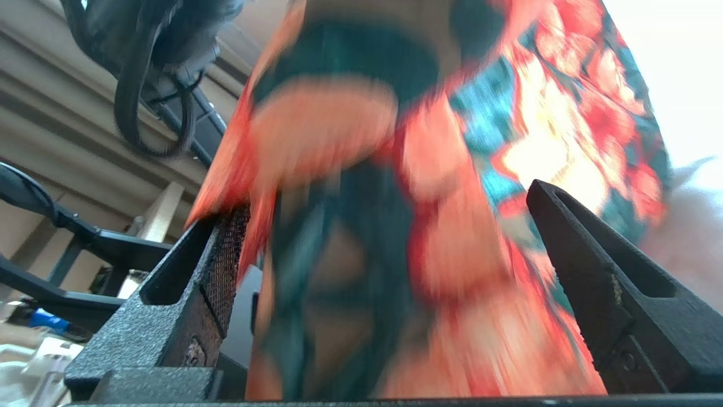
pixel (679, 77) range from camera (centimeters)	36.5
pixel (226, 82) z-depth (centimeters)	132.0
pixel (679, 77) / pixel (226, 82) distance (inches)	51.3
